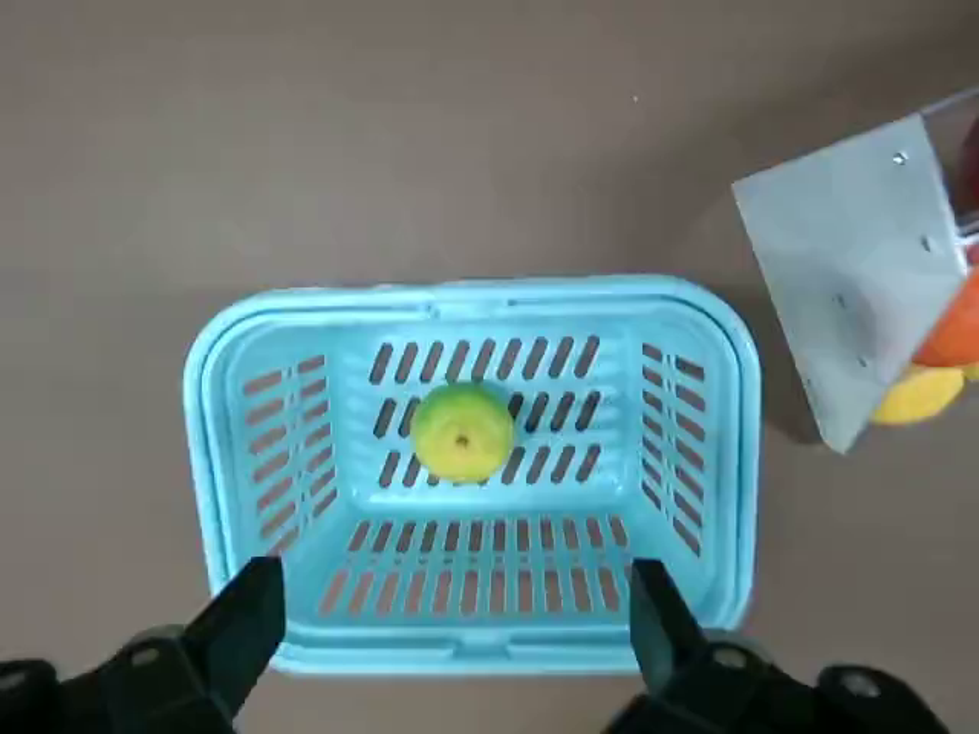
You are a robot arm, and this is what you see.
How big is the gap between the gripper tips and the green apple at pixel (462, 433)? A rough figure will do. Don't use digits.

Twenty-nine centimetres

